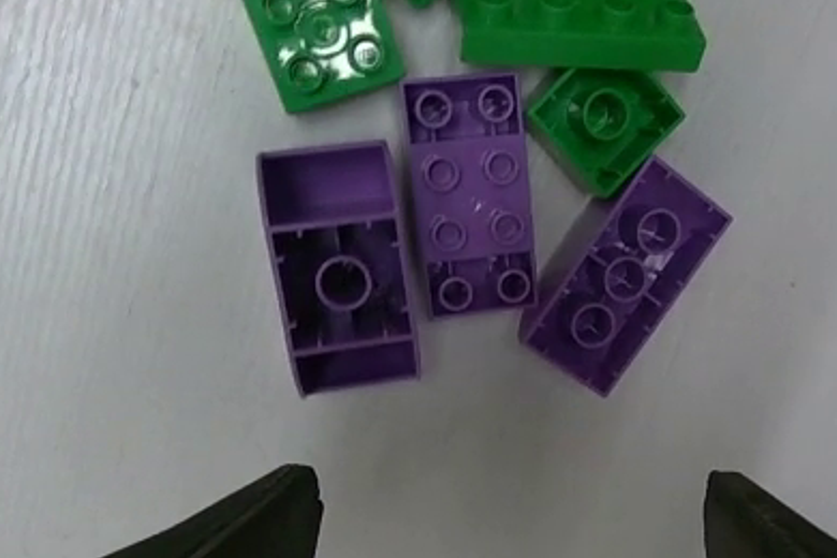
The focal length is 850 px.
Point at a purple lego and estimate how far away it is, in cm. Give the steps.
Position in the image: (632, 252)
Opposite edges: (555, 364), (683, 179)
Apparent size = √((683 - 555)² + (364 - 179)²) = 225 px
True size ≈ 6.3 cm
Depth = focal length · true size / apparent size = 850 · 6.3 / 225 = 23.8 cm
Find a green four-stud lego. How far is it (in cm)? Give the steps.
Position in the image: (318, 11)
Opposite edges: (262, 51), (382, 9)
Apparent size = √((382 - 262)² + (51 - 9)²) = 127 px
True size ≈ 3.1 cm
Depth = focal length · true size / apparent size = 850 · 3.1 / 127 = 20.7 cm
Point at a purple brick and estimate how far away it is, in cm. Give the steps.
Position in the image: (464, 119)
Opposite edges: (460, 75), (482, 310)
Apparent size = √((482 - 460)² + (310 - 75)²) = 236 px
True size ≈ 6.2 cm
Depth = focal length · true size / apparent size = 850 · 6.2 / 236 = 22.3 cm
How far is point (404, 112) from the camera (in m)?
0.212
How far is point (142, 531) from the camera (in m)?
0.250
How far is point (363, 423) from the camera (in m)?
0.256
